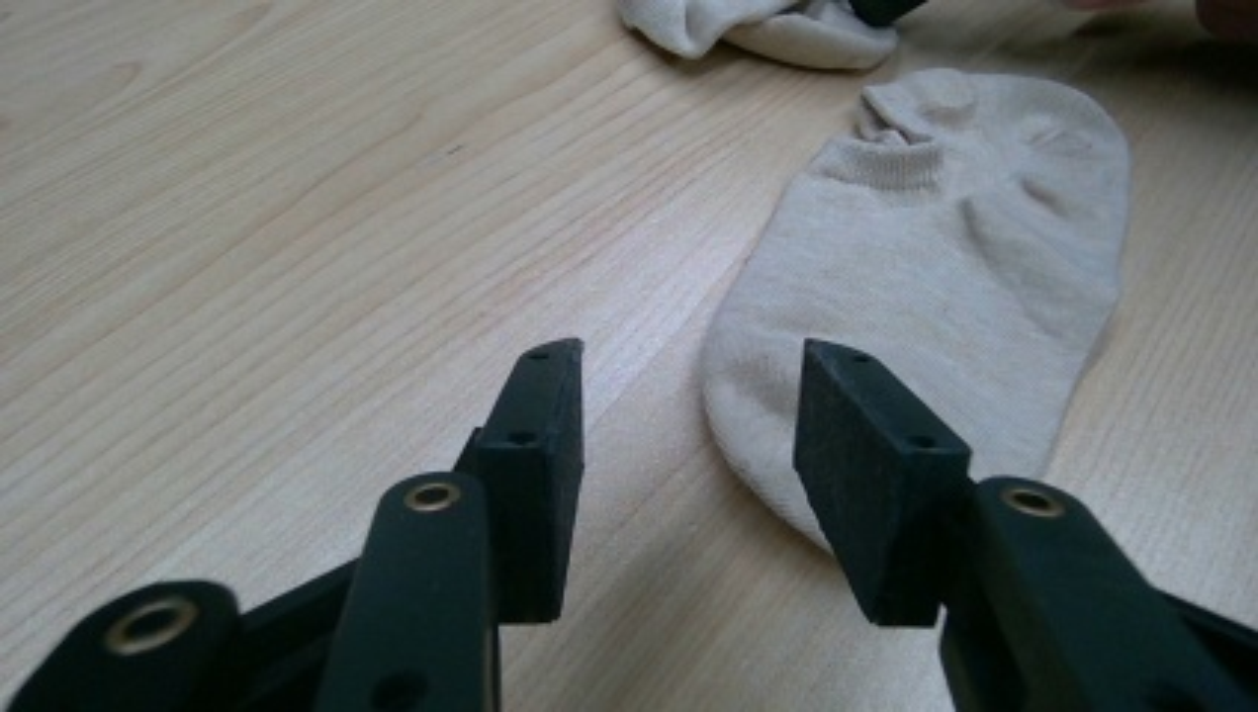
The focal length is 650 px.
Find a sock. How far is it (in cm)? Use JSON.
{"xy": [933, 259], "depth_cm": 17.1}
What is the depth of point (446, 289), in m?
0.170
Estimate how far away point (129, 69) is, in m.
0.219
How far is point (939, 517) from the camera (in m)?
0.073
